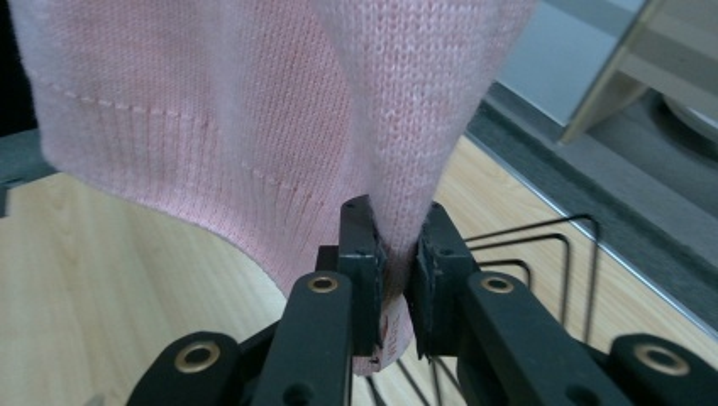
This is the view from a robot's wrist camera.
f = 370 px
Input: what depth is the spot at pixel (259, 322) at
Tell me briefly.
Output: 33.6cm from the camera.
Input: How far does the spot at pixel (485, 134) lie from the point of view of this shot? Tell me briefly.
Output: 139.6cm, roughly.
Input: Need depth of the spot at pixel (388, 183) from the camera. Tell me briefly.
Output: That's 8.2cm.
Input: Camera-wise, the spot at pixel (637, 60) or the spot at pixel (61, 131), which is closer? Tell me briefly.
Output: the spot at pixel (61, 131)
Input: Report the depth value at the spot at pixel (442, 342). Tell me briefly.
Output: 8.1cm or so.
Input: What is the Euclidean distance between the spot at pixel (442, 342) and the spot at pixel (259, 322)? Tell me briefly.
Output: Around 28.9cm, point to point.
